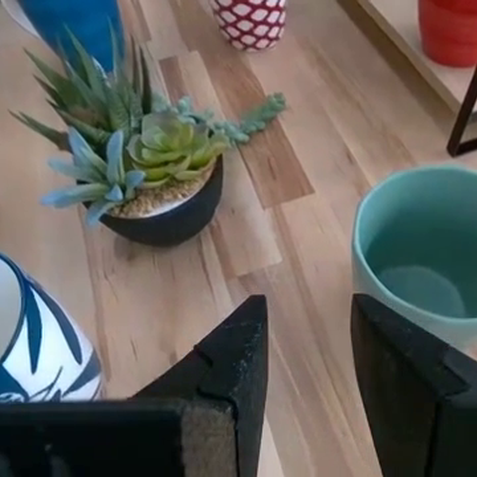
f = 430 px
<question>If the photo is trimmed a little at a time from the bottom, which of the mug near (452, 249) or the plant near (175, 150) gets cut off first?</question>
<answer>the mug</answer>
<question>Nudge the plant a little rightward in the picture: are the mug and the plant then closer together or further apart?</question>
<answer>closer together</answer>
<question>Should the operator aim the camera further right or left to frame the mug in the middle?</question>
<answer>right</answer>
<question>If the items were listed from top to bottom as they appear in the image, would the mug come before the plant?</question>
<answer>no</answer>
